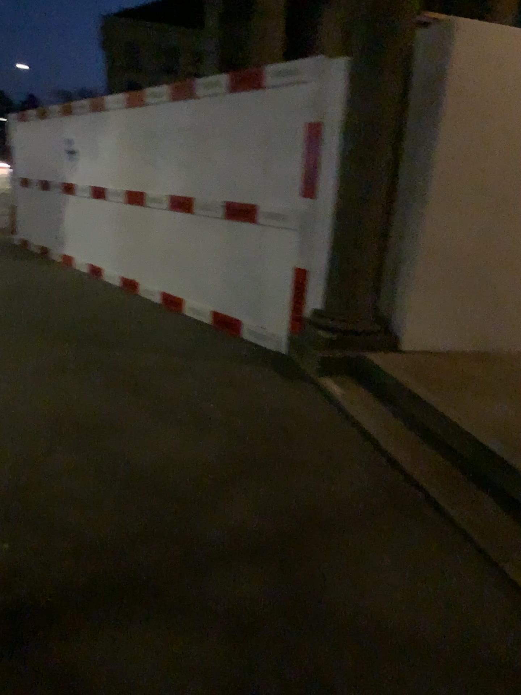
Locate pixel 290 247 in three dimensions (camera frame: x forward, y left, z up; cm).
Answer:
(446, -24, 72)

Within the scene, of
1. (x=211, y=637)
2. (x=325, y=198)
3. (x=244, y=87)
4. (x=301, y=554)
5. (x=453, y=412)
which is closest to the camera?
(x=211, y=637)

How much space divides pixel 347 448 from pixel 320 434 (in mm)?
201

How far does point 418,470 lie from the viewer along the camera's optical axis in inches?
110

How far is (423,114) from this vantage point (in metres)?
3.80

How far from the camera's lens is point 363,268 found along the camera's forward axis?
391 centimetres

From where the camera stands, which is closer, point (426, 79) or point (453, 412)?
point (453, 412)

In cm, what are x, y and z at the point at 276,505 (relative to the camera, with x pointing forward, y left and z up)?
(247, -7, -71)

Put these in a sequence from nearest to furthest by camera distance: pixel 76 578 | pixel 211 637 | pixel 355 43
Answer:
pixel 211 637 < pixel 76 578 < pixel 355 43

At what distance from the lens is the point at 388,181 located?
381 cm

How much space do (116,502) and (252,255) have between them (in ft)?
9.27

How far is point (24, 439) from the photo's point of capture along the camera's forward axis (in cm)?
288

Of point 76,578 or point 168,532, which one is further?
point 168,532

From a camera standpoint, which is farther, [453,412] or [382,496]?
[453,412]

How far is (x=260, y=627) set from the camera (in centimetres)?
178

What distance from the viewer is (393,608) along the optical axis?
75.0 inches

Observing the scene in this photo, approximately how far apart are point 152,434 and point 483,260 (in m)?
2.56

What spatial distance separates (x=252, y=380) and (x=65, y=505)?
70.7 inches

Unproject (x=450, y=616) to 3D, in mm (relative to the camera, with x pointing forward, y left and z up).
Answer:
(1883, -623, -901)

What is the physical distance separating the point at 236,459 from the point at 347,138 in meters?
2.23

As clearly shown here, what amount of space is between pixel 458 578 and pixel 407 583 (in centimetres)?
20

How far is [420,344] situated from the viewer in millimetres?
4090

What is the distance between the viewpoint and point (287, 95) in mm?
4191
